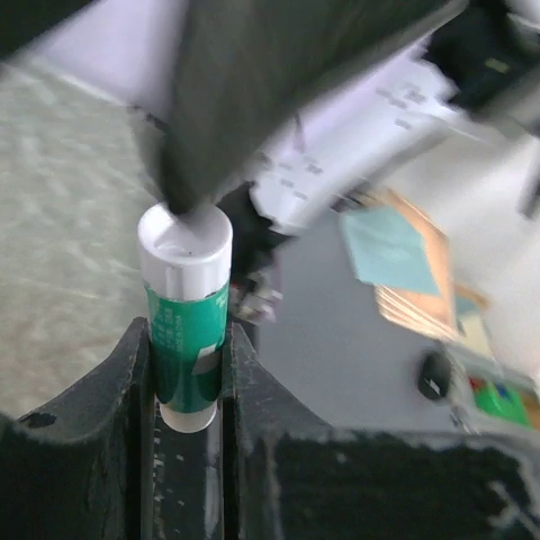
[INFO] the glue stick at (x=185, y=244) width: 1.7 centimetres
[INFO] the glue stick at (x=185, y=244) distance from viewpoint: 9.6 centimetres
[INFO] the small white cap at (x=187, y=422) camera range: 13.1 centimetres
